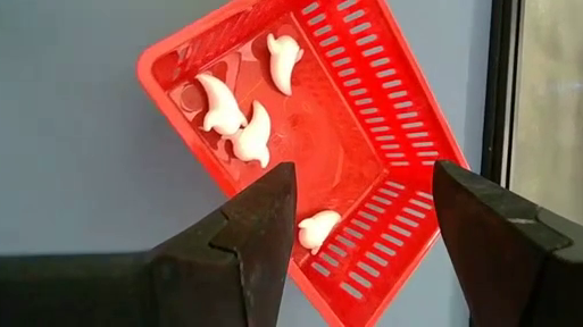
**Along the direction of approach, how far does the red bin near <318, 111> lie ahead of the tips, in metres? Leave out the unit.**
0.11

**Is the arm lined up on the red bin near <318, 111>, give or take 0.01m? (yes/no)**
no

